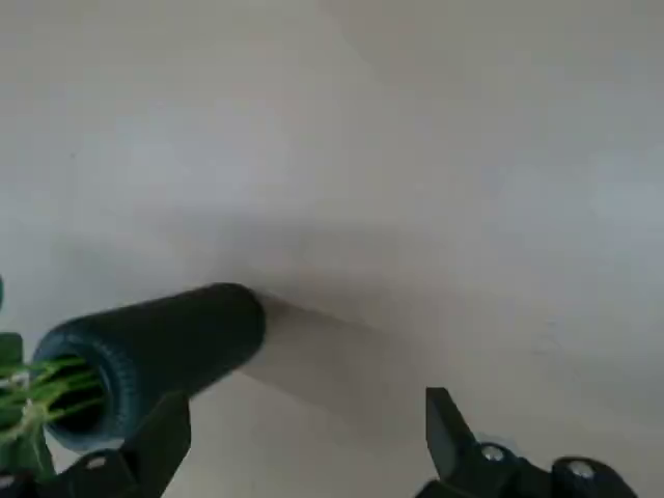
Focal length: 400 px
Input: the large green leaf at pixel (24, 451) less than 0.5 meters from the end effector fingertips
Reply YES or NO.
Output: YES
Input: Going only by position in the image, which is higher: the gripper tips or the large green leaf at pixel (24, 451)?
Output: the gripper tips
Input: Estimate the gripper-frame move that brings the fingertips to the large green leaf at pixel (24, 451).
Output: 0.185 meters left, 0.082 meters down and 0.085 meters forward
